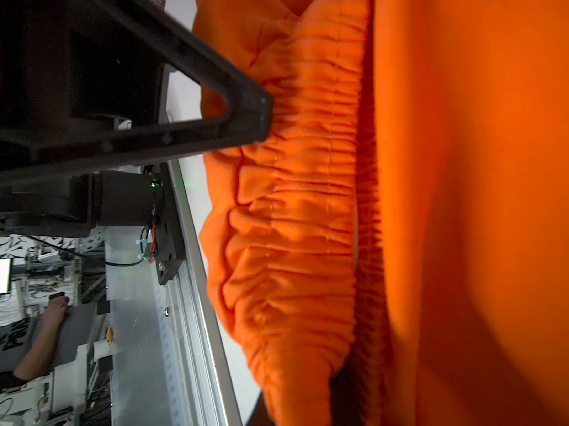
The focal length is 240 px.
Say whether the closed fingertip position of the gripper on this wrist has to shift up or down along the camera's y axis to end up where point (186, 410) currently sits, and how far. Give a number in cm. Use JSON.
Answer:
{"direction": "down", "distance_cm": 13.3}

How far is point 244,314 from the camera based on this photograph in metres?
0.070

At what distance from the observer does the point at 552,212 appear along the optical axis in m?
0.051

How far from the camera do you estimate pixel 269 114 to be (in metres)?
0.064

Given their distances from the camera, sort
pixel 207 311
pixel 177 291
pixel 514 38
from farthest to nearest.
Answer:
pixel 177 291 → pixel 207 311 → pixel 514 38

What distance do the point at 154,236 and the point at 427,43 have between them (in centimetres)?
32.2

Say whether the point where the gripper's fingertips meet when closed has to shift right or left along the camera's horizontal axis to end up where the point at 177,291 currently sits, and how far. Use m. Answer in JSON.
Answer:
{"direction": "left", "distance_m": 0.127}

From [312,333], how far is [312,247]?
22 mm

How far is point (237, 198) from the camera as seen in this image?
0.249 feet

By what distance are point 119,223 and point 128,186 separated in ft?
0.131

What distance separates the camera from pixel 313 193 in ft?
0.220

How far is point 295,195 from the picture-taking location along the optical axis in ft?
0.222

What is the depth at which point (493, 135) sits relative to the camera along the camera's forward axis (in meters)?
0.056

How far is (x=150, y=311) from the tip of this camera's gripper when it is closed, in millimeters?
331

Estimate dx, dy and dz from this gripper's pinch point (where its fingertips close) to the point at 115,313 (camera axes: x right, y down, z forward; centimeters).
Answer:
(-38.1, 15.9, 46.7)

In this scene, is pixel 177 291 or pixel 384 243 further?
pixel 177 291

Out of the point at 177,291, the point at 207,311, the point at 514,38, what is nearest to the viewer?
the point at 514,38

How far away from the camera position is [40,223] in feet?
0.743

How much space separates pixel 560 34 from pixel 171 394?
371 mm

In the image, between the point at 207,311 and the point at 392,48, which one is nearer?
the point at 392,48

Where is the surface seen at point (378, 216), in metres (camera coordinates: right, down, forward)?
(0.028, 0.001, 0.069)

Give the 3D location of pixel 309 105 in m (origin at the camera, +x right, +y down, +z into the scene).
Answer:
(0.007, -0.028, 0.065)

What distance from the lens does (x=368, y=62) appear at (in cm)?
6.3

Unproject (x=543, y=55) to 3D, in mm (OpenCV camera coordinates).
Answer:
(59, -33, 50)

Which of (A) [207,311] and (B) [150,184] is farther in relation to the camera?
(B) [150,184]

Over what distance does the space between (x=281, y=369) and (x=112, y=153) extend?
68 millimetres

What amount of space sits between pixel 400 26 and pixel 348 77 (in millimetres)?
16
